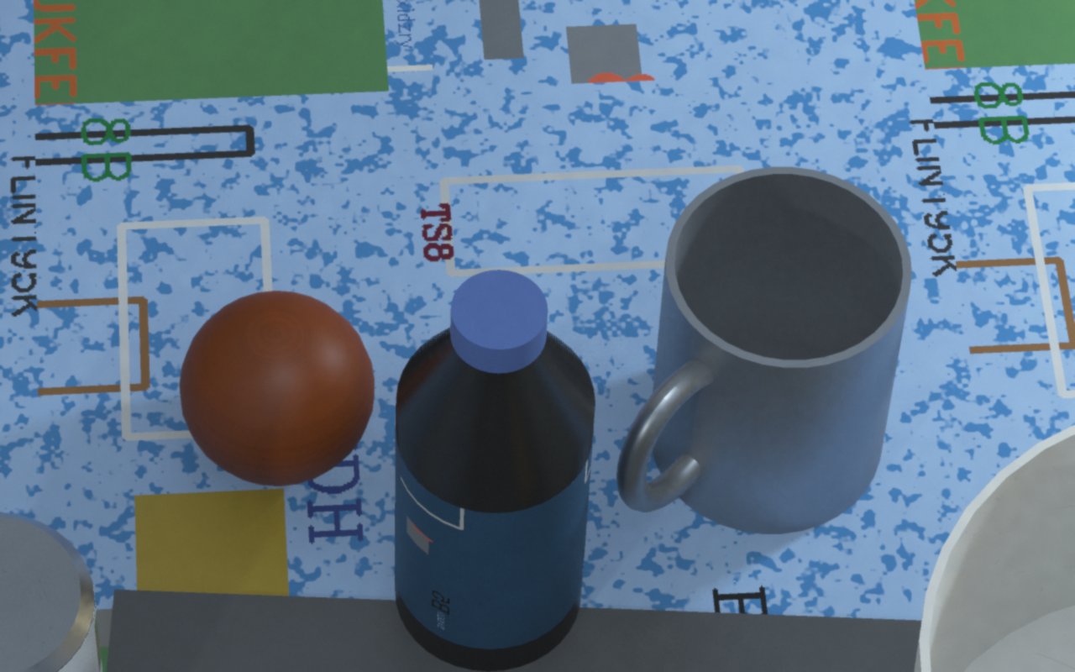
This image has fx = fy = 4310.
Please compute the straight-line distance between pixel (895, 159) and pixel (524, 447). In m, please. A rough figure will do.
around 0.3 m
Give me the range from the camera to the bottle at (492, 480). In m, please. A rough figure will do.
around 1.4 m
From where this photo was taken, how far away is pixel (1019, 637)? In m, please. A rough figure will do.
around 1.5 m
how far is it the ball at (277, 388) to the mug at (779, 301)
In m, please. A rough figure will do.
around 0.2 m
